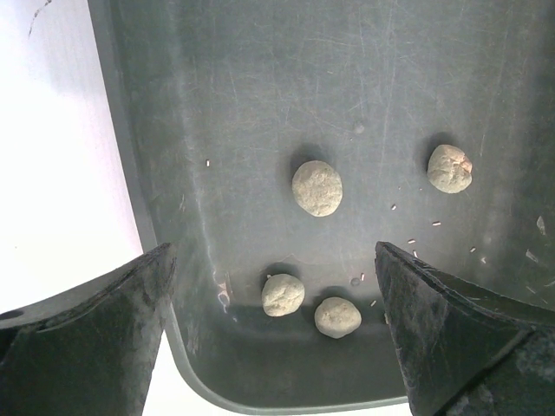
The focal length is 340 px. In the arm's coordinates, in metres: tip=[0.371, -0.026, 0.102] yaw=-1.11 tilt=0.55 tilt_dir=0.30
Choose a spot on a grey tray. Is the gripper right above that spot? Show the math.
Grey tray: at (257, 88)
Where the gripper would land: (264, 195)
Offset right in the image ≈ -0.003 m
Offset up in the image ≈ 0.068 m
Image right, in the arm's axes = (cos(yaw), sin(yaw)) = (cos(-1.11), sin(-1.11)) = (0.445, -0.896)
Image up, in the arm's axes = (-sin(yaw), cos(yaw)) = (0.896, 0.445)
Move = offset right · image right + offset up · image up = -0.003 · (0.445, -0.896) + 0.068 · (0.896, 0.445) = (0.060, 0.033) m
New position = tip + move = (0.371, -0.026) + (0.060, 0.033) = (0.431, 0.007) m
Distance to move = √(0.060² + 0.033²) = 0.068 m
Lined up (within 0.02 m)? 0.068 ≥ 0.02, so no
